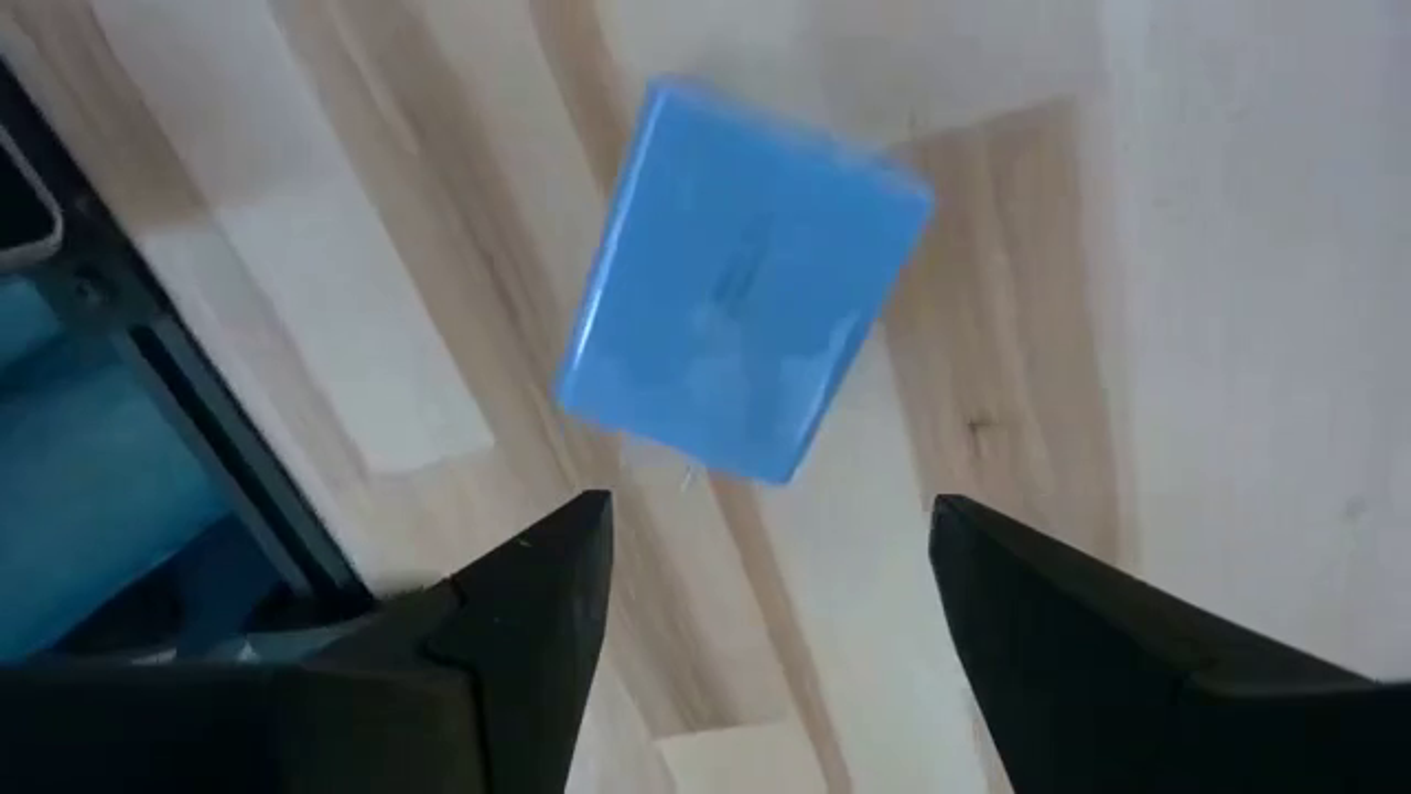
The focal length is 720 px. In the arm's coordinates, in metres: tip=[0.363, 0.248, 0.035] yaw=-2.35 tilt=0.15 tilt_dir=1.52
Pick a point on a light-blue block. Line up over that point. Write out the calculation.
Light-blue block: pixel (739, 279)
Where the gripper would land: (779, 477)
Gap right in the image ~ -0.008 m
Gap up in the image ~ 0.035 m
Image right, in the arm's axes = (cos(yaw), sin(yaw)) = (cos(-2.35), sin(-2.35)) = (-0.703, -0.711)
Image up, in the arm's axes = (-sin(yaw), cos(yaw)) = (0.711, -0.703)
Move = gap right * image right + gap up * image up = -0.008 * (-0.703, -0.711) + 0.035 * (0.711, -0.703) = (0.031, -0.019) m
New position = tip + move = (0.363, 0.248) + (0.031, -0.019) = (0.394, 0.229) m
Length of the move = sqrt(0.031**2 + (-0.019)**2) = 0.036 m
Lined up already (within 0.02 m)? 0.036 >= 0.02, so no
